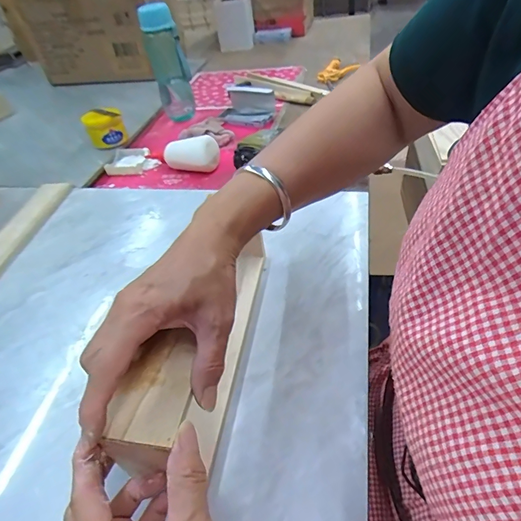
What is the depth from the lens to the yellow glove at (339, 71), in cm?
99.9
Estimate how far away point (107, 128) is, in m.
0.768
